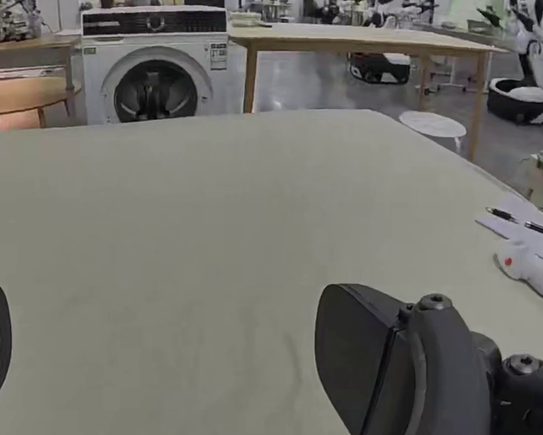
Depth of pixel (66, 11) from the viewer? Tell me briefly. The depth is 184.5 inches.
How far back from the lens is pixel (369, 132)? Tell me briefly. It's about 38.6 inches away.
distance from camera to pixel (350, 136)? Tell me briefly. It's roughly 37.0 inches from the lens.
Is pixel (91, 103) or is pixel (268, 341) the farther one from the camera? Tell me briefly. It would be pixel (91, 103).
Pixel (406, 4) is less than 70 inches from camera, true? No
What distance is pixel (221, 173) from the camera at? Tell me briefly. 27.9 inches from the camera.
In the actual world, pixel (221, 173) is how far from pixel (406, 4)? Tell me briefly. Approximately 163.0 inches.
